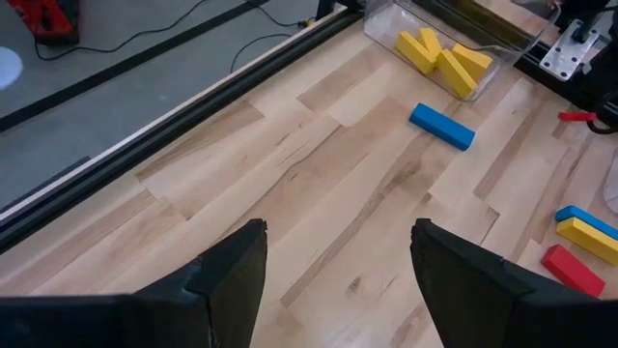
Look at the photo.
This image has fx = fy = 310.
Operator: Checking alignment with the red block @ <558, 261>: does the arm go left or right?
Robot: Right.
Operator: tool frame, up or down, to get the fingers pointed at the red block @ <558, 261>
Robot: Down.
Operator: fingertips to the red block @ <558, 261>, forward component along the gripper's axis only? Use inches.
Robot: 8.3 in.
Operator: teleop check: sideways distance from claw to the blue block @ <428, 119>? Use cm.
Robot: Right: 15.3 cm.
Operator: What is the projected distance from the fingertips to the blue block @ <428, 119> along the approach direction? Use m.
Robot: 0.345 m.
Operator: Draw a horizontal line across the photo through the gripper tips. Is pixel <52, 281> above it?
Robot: No.
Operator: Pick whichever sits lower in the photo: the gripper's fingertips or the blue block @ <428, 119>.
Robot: The gripper's fingertips.
